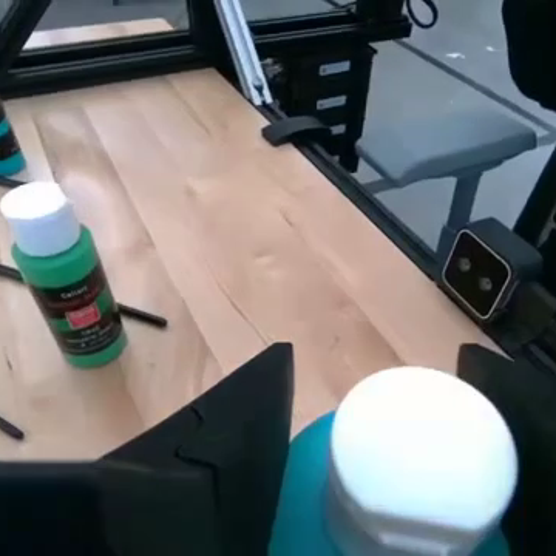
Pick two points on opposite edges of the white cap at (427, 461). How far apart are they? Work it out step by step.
Actual size ≈ 2.6 cm
Opposite edges: (329, 461), (518, 461)
Size in the image = 518 - 329 = 189 px
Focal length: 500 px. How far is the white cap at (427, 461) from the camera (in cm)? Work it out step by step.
Distance from the camera = focal length * actual size / size in the image = 500 * 2.6 / 189 = 6.9 cm
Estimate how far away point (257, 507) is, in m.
0.078
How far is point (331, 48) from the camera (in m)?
0.625
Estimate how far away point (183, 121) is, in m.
0.472
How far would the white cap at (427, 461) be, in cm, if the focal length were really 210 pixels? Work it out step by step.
Distance from the camera = focal length * actual size / size in the image = 210 * 2.6 / 189 = 2.9 cm
